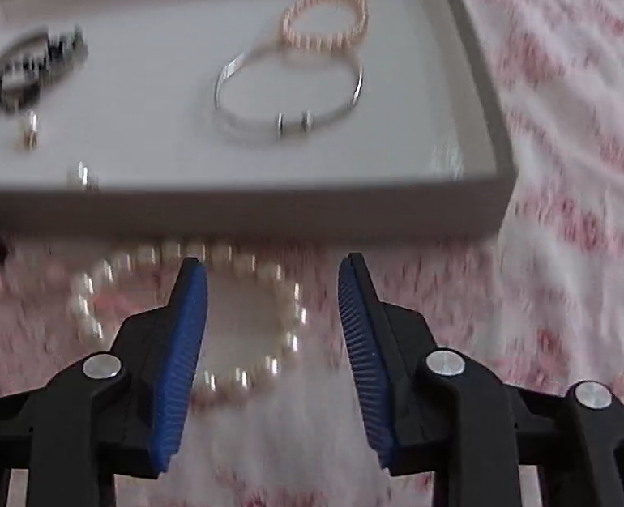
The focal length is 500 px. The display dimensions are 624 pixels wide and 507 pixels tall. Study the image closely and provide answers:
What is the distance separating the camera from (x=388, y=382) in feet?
0.272

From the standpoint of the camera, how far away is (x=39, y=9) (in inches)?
11.58

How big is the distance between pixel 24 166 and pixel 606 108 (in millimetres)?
278

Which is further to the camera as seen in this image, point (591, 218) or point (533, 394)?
point (591, 218)

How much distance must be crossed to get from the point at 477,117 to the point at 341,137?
56 millimetres

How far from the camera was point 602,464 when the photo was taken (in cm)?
6.0

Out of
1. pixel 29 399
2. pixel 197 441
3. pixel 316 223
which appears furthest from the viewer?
pixel 316 223

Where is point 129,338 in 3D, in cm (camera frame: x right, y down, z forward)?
(-3.4, 1.7, 9.1)

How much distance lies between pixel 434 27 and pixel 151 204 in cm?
17.2

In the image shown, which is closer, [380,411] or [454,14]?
[380,411]

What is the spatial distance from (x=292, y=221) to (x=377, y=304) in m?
0.066

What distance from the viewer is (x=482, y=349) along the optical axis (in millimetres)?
149

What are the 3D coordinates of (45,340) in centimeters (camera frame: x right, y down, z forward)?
(-9.4, 3.6, 16.1)

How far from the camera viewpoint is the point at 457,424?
7.0 centimetres

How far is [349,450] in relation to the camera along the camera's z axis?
0.448 ft

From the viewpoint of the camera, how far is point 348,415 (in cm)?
14.3

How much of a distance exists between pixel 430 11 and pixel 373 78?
0.064 m

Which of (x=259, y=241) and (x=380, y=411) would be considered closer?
(x=380, y=411)

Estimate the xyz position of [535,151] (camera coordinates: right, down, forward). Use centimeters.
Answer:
(9.2, -3.8, 18.9)

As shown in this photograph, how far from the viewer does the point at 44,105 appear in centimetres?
23.4

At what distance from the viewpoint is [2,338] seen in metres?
0.162

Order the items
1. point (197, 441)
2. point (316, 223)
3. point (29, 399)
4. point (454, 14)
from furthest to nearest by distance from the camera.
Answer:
point (454, 14) > point (316, 223) > point (197, 441) > point (29, 399)

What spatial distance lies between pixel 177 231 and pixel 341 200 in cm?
6.0
